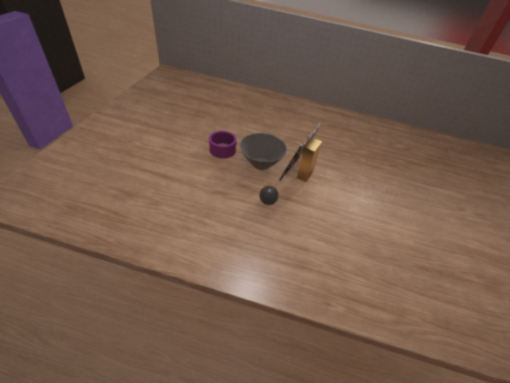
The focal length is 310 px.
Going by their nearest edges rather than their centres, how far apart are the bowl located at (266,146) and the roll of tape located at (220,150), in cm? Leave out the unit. 3.1
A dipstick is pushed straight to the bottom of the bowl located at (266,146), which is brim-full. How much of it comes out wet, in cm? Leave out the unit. 6.9
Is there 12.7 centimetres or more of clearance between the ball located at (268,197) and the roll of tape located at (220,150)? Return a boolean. True
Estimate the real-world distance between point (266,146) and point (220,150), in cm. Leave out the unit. 15.6
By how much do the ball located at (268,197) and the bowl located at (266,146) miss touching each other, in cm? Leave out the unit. 8.1
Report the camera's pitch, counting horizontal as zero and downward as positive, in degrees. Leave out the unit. 44
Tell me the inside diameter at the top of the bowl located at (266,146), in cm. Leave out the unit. 14.6
